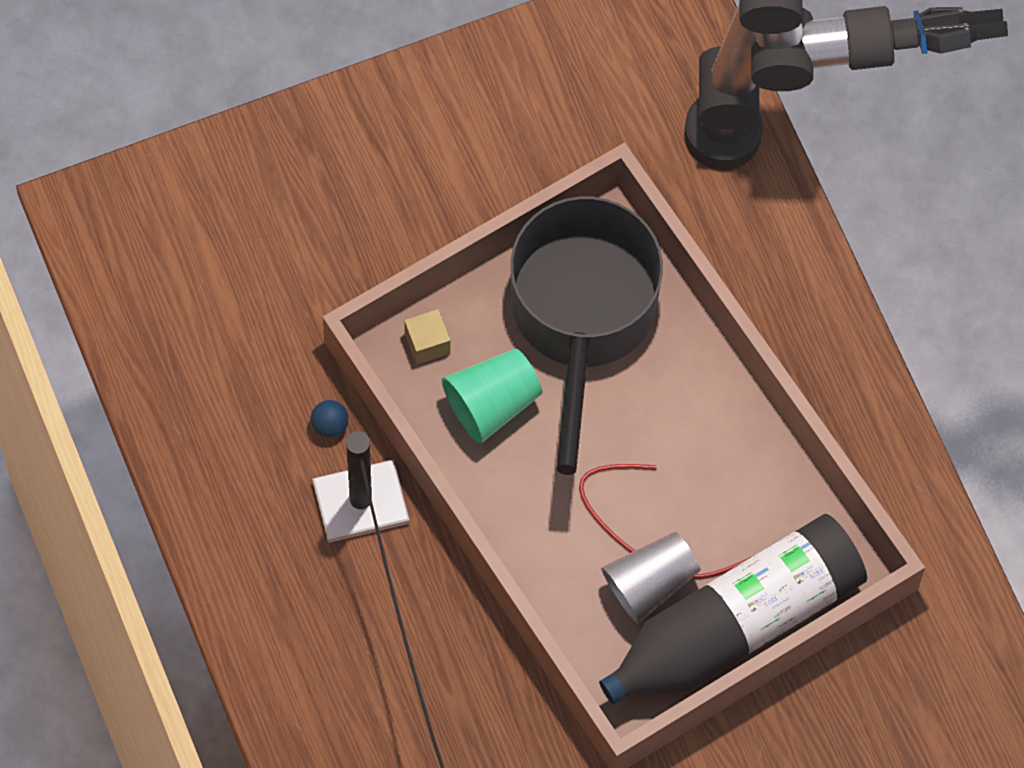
Q1. distance the cup located at (491, 393) and the ball located at (329, 419)
A rough figure will do.
A1. Straight line: 0.2 m.

Q2. What is the distance between the camera and the surface at (21, 729)? A rough figure will do.
A2. Estimated at 5.7 m.

Q3. Estimate depth: the ball located at (329, 419). A rough figure will do.
A3. Depth: 4.9 m.

Q4. What is the depth value of the surface at (655, 518)? A rough figure will do.
A4. Approximately 4.9 m.

